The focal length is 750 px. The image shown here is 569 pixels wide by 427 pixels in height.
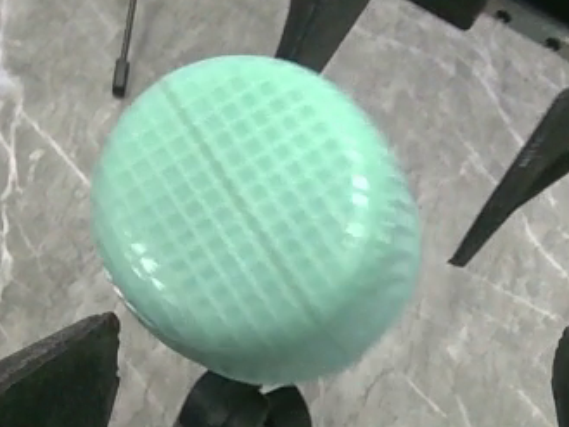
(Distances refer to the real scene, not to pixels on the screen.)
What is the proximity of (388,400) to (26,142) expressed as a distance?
0.245 m

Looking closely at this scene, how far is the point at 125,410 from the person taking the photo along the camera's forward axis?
36.1 cm

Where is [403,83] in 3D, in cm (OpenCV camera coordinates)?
(8.6, -9.3, 53.3)

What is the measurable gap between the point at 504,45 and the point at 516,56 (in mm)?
13

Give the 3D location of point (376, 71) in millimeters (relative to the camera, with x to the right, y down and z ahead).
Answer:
(66, -101, 533)

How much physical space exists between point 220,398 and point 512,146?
400 mm

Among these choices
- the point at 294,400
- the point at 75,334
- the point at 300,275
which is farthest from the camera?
the point at 294,400

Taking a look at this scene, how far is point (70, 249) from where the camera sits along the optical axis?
1.321 feet

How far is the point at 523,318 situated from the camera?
0.442 meters

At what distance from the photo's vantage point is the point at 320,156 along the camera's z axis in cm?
8.7

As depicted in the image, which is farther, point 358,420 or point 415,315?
point 415,315

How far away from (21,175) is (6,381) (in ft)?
1.085

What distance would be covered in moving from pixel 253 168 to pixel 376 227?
0.052 feet

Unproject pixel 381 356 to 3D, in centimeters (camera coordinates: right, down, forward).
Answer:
(5.4, 7.9, 40.6)

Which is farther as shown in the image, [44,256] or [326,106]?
[44,256]

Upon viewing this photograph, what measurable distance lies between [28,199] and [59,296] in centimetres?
6.1

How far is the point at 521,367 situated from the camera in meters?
0.423

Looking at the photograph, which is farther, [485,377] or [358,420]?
[485,377]

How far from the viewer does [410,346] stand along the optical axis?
414 mm

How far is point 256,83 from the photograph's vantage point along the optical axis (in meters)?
0.090

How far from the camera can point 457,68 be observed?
21.85 inches

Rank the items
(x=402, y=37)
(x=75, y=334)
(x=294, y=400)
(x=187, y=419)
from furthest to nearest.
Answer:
(x=402, y=37) → (x=294, y=400) → (x=187, y=419) → (x=75, y=334)

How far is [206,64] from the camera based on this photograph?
9.3 cm
